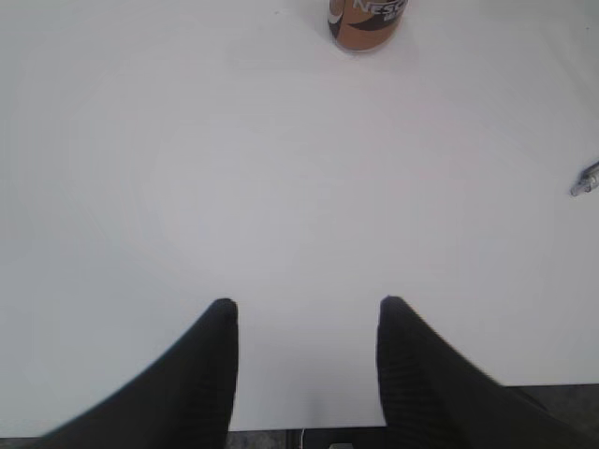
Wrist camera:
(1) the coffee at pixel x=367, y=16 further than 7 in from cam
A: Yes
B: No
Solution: A
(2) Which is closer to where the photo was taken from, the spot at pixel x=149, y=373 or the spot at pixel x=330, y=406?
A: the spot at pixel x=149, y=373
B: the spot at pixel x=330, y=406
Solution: A
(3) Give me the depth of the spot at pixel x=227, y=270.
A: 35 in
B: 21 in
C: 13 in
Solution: C
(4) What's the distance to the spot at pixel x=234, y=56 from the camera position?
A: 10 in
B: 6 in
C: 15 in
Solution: C
